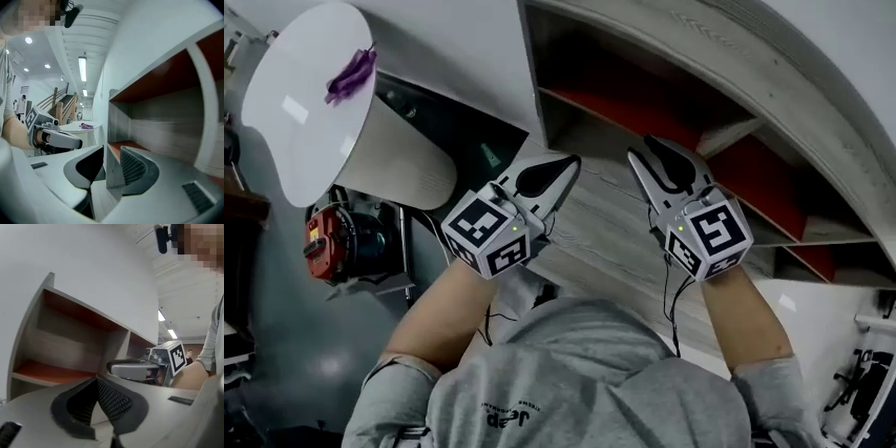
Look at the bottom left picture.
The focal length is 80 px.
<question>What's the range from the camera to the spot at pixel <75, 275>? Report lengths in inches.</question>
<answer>Roughly 12.1 inches.</answer>
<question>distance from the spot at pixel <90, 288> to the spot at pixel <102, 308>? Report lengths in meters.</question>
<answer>Roughly 0.113 meters in a straight line.</answer>
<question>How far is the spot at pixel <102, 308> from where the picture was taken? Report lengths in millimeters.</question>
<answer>Looks like 398 millimeters.</answer>
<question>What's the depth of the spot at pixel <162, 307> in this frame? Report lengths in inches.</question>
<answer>100.2 inches, roughly.</answer>
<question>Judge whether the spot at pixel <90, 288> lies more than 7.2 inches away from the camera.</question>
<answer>yes</answer>
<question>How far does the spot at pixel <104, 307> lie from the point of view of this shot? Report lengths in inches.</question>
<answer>Approximately 16.1 inches.</answer>
